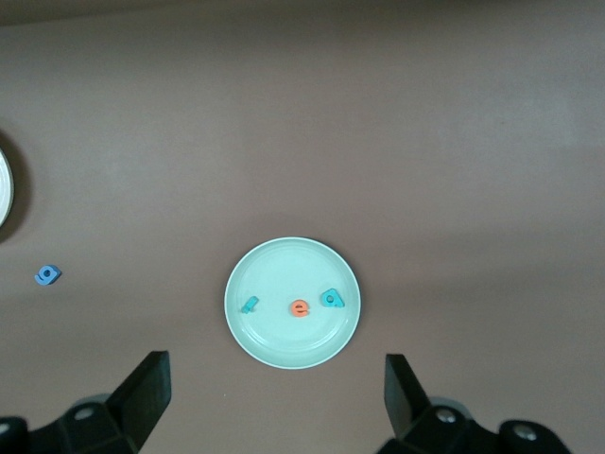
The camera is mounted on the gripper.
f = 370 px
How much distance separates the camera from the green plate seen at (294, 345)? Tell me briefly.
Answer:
Roughly 55.8 centimetres from the viewpoint.
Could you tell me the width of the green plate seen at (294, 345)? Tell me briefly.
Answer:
About 20.0 centimetres, judging by the image.
